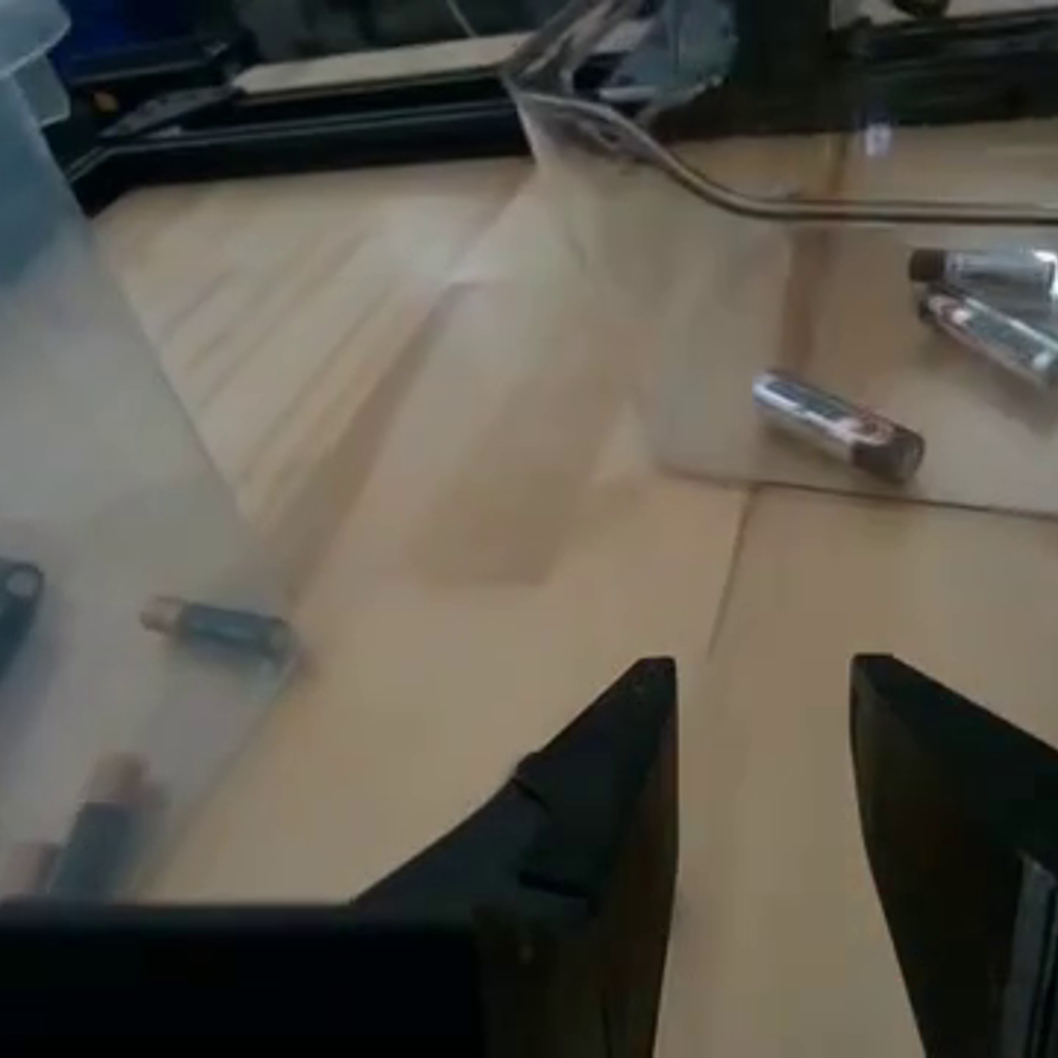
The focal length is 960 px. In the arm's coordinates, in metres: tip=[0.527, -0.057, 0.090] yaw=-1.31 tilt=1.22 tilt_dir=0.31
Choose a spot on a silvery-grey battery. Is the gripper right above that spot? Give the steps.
Silvery-grey battery: pixel (856, 436)
Spot straight below the gripper: (789, 1015)
Gap right in the image ≈ 0.031 m
Gap up in the image ≈ 0.132 m
Image right, in the arm's axes = (cos(yaw), sin(yaw)) = (cos(-1.31), sin(-1.31)) = (0.258, -0.966)
Image up, in the arm's axes = (-sin(yaw), cos(yaw)) = (0.966, 0.258)
Move = gap right × image right + gap up × image up = 0.031 × (0.258, -0.966) + 0.132 × (0.966, 0.258) = (0.136, 0.004) m
Target = tip + move = (0.527, -0.057) + (0.136, 0.004) = (0.663, -0.053) m
Distance to move = √(0.136² + 0.004²) = 0.136 m
Lined up (within 0.02 m)? 0.136 ≥ 0.02, so no
